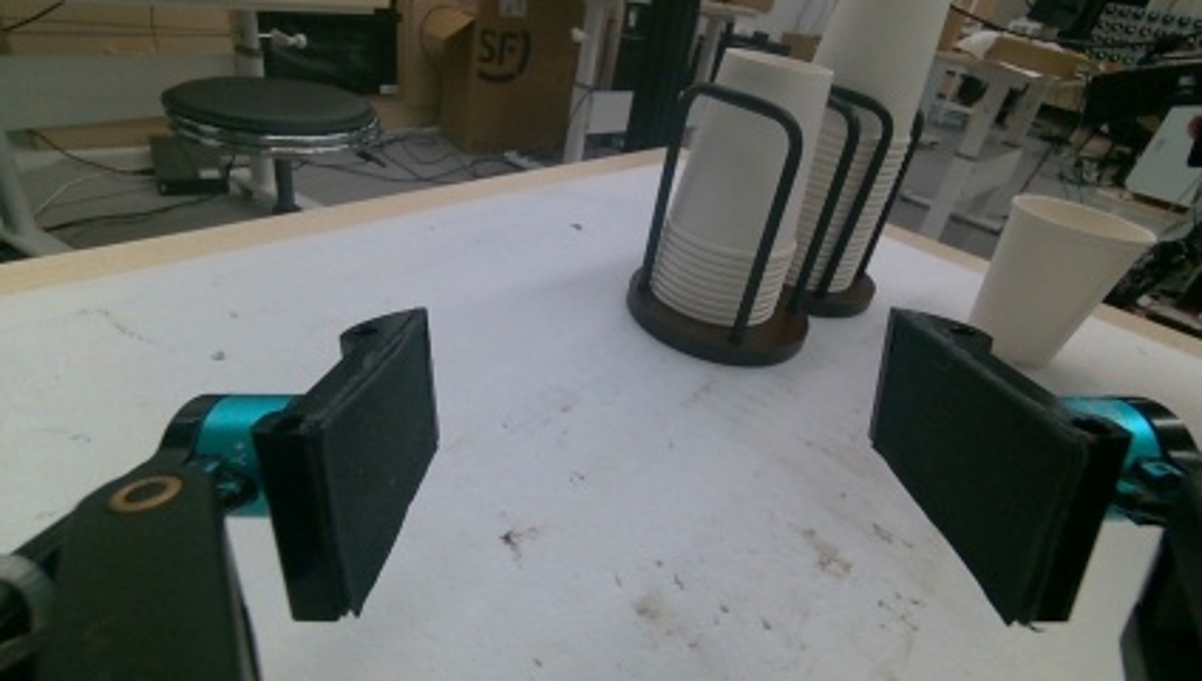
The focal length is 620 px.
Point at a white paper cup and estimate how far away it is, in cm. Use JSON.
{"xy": [1070, 248], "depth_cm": 34.5}
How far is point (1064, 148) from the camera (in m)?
4.57
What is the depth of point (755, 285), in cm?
30.6
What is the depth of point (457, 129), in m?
2.54
